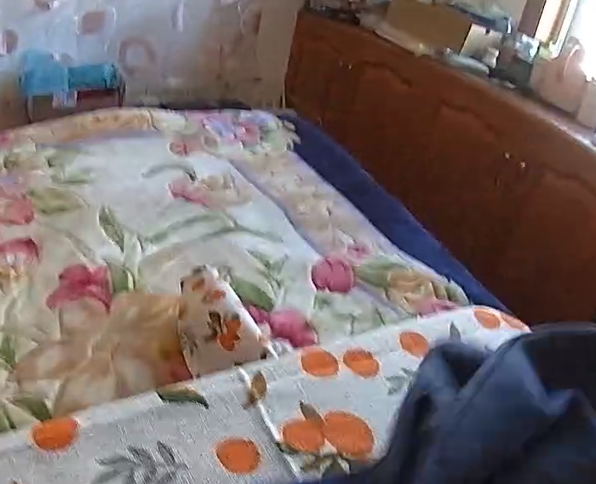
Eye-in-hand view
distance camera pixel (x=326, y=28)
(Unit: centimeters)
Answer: around 189.7 centimeters
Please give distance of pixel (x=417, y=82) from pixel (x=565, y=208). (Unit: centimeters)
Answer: around 62.3 centimeters
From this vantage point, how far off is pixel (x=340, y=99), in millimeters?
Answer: around 1908 millimeters
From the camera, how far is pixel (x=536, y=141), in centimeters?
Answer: around 132.8 centimeters
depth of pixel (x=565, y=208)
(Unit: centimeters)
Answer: around 127.8 centimeters
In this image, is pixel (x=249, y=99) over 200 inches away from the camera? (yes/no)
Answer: no
